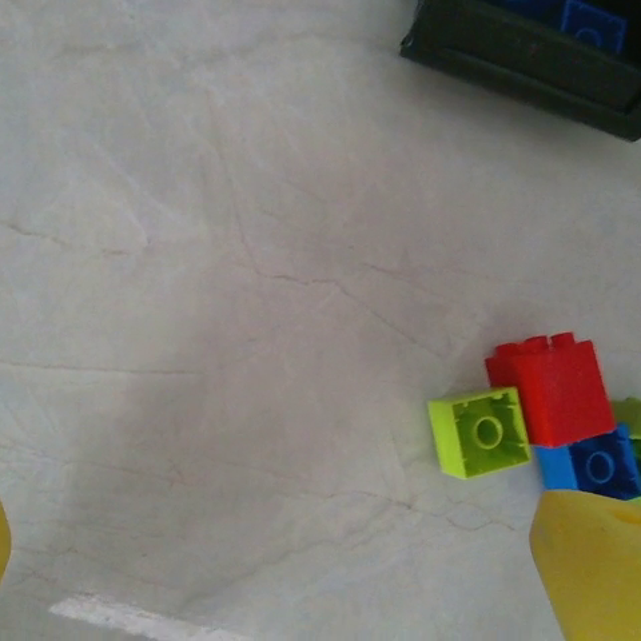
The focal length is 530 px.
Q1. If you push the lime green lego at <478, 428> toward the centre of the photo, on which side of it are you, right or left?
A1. Right.

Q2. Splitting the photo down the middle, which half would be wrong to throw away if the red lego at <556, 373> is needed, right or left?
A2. Right.

